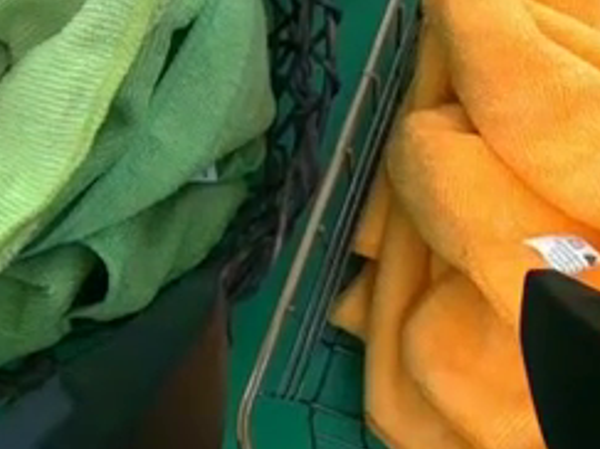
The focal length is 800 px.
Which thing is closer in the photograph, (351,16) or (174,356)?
(174,356)

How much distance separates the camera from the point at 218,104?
293 mm

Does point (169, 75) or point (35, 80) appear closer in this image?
point (35, 80)

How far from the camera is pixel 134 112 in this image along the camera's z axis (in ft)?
0.90

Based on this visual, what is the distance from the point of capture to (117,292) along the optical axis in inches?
11.44

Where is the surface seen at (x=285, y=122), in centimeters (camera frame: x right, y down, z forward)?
(-0.6, -4.2, 32.3)

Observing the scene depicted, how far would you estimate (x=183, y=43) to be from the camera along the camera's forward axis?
0.28 meters

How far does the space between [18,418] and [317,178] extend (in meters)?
0.23

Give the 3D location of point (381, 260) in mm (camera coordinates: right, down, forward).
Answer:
(34, 15, 342)

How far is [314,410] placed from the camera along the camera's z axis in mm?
371

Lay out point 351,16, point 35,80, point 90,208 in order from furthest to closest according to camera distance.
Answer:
point 351,16, point 90,208, point 35,80

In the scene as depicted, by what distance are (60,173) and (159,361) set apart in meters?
0.16

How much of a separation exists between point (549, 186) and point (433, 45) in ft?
0.25

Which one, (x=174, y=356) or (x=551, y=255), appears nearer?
(x=174, y=356)

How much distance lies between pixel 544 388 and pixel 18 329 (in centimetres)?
24.9

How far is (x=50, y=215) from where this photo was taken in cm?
28.1

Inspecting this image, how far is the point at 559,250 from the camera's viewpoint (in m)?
0.30

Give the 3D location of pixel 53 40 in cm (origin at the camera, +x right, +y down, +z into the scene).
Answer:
(-7.3, -5.4, 23.3)

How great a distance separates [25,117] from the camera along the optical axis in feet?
0.77

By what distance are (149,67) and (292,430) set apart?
18.6 centimetres

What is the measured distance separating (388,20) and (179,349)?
0.720 feet

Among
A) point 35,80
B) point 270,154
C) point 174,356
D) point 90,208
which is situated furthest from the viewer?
point 270,154

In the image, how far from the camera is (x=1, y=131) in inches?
9.34
